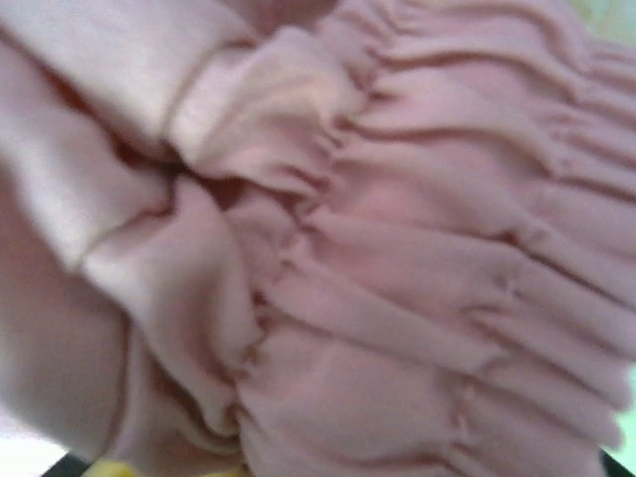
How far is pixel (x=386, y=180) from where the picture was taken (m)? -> Around 0.068 m
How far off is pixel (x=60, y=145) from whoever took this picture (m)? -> Around 0.060 m
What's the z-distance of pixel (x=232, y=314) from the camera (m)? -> Around 0.066 m
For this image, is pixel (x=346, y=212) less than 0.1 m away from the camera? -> Yes
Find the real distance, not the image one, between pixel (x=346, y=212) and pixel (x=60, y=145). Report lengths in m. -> Around 0.047 m
